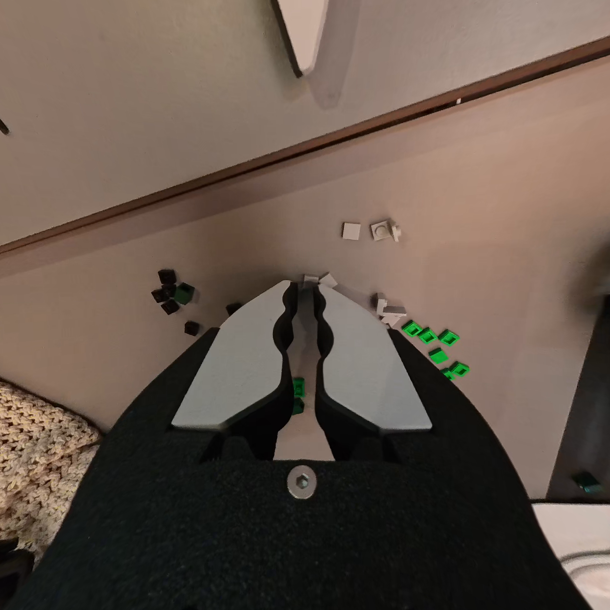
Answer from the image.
Question: What's the range from the camera to the point at (152, 94)?
A) 89 mm
B) 359 mm
C) 179 mm
D) 721 mm
Answer: A)

Question: Tell me the distance from the viewpoint to the point at (517, 390).
A) 695 mm
B) 161 mm
C) 334 mm
Answer: B)

Question: Is the point at (566, 534) or is the point at (437, 429) the farther one from the camera?
A) the point at (437, 429)
B) the point at (566, 534)
Answer: B)

Question: How far is it from the point at (152, 94) over to the point at (521, 84)?
A) 258 mm
B) 496 mm
C) 134 mm
D) 954 mm
Answer: C)

Question: Quick one: depth of the point at (521, 84)?
A) 146 mm
B) 95 mm
Answer: B)

Question: Please report the distance between the lens and the point at (386, 381).
A) 111 mm
B) 165 mm
C) 50 mm
D) 75 mm
Answer: D)

Question: How far away does the point at (384, 118) sit from the point where this was shot?
A) 144 mm
B) 91 mm
C) 230 mm
Answer: B)

